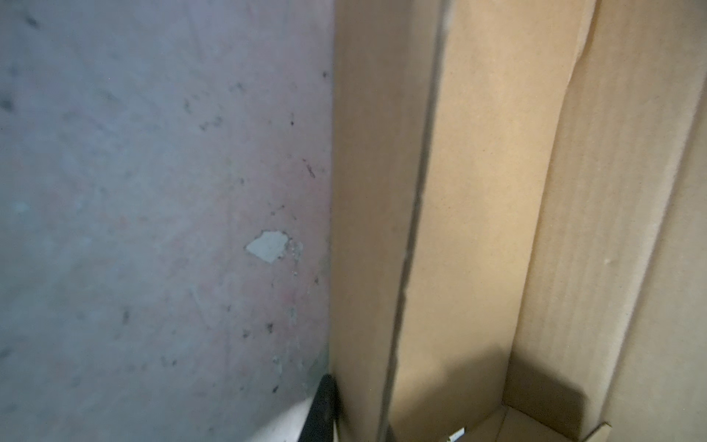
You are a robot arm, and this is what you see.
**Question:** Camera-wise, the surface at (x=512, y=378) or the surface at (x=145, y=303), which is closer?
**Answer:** the surface at (x=145, y=303)

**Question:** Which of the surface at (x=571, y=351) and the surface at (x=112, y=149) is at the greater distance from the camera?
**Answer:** the surface at (x=571, y=351)

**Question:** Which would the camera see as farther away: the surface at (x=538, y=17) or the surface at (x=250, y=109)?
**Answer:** the surface at (x=538, y=17)

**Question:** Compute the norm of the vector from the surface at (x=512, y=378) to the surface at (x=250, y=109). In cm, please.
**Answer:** about 23.7 cm

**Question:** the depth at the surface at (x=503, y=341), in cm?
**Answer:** about 18.1 cm

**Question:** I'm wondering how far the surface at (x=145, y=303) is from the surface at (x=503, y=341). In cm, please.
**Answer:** about 21.1 cm

